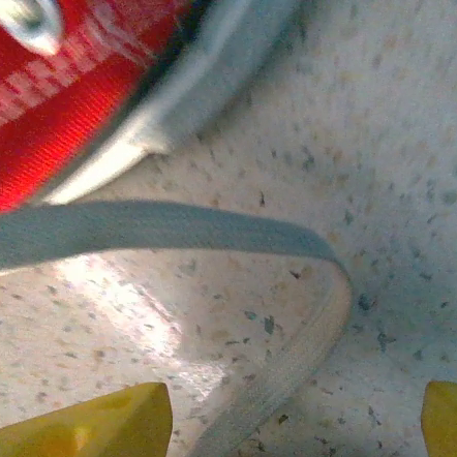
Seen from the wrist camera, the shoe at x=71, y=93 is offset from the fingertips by 0.038 metres left.
